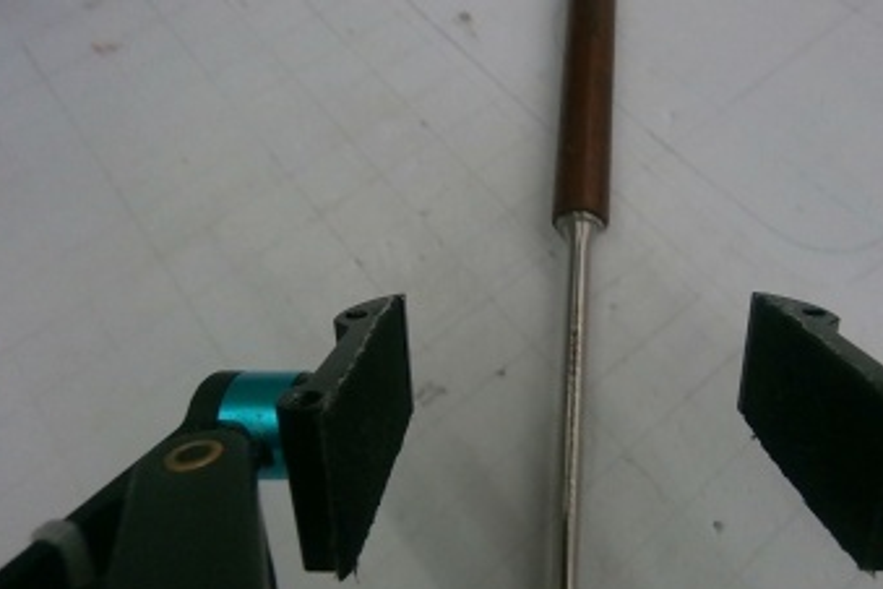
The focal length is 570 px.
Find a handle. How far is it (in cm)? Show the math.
Location: (589, 53)
Edges: (562, 111), (611, 113)
Span in the image = sqrt((611 - 562)^2 + (113 - 111)^2) = 49 px
True span ≈ 1.6 cm
Distance = focal length * true span / span in the image = 570 * 1.6 / 49 = 18.6 cm
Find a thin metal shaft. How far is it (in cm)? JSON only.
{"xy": [576, 225], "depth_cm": 17.0}
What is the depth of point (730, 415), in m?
0.154
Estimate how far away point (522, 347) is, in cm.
16.3
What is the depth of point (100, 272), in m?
0.175
